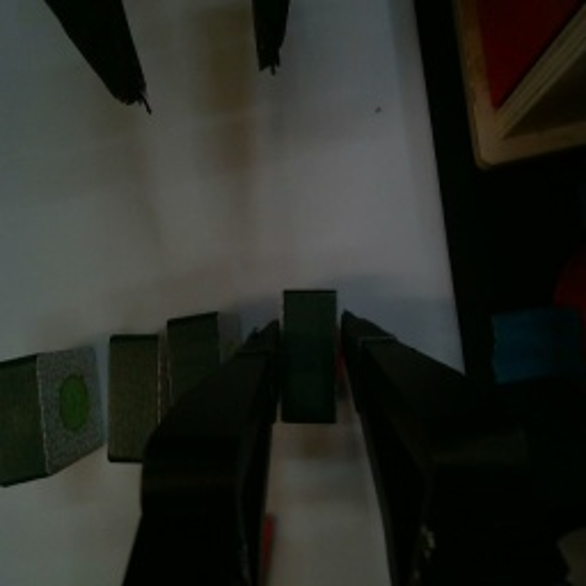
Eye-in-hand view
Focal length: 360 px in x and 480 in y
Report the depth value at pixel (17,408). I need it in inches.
I'd estimate 5.4 inches.
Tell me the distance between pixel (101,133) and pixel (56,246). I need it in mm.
48 millimeters or so.
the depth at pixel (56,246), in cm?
Maybe 17.6 centimeters.
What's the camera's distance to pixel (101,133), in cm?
About 17.7 centimeters.
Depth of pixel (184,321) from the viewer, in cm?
Close to 13.4 centimeters.
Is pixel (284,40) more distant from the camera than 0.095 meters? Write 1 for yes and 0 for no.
1
